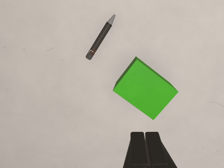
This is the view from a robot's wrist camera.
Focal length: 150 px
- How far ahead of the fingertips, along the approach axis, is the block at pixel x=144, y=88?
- About 10.3 centimeters, forward only.
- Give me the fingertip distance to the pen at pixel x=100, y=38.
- I'd put it at 17.1 centimeters.
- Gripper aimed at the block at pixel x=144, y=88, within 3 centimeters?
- Yes.
